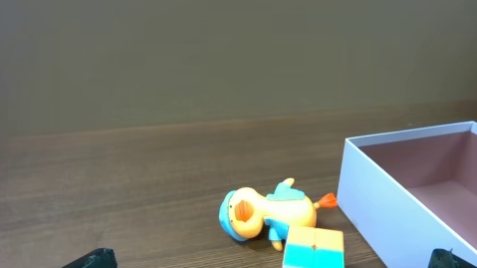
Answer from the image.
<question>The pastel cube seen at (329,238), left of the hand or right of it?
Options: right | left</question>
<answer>right</answer>
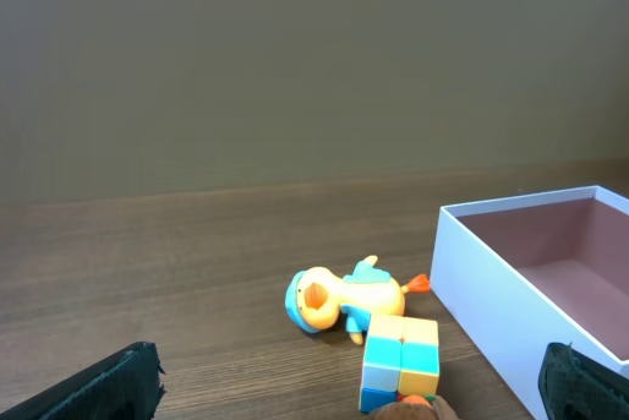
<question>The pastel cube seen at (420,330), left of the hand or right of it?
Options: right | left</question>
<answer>right</answer>
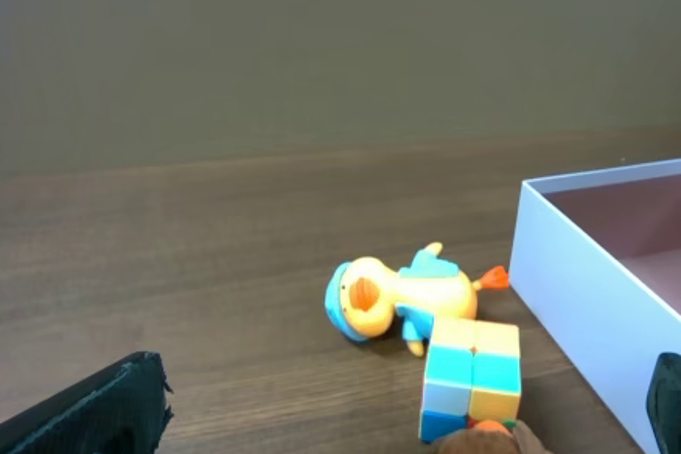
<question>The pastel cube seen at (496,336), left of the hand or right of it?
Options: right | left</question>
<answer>right</answer>
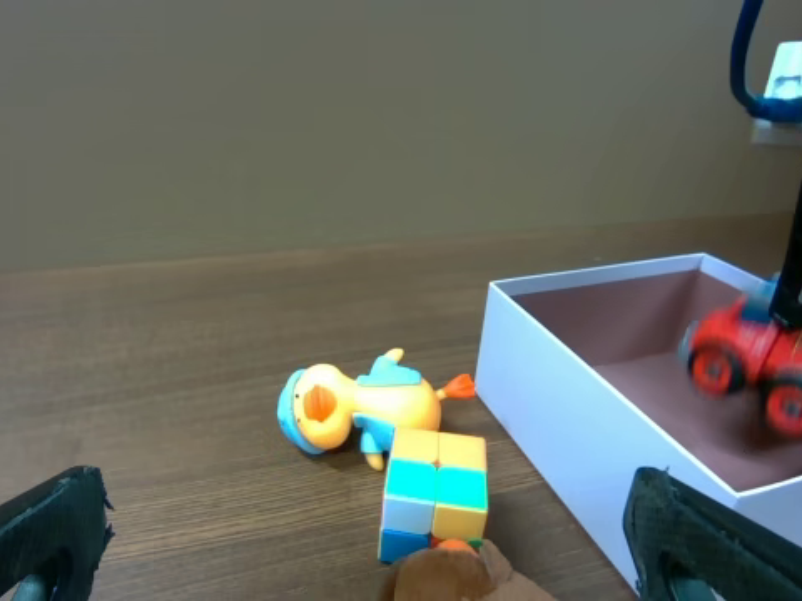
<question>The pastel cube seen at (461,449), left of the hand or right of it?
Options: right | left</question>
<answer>right</answer>
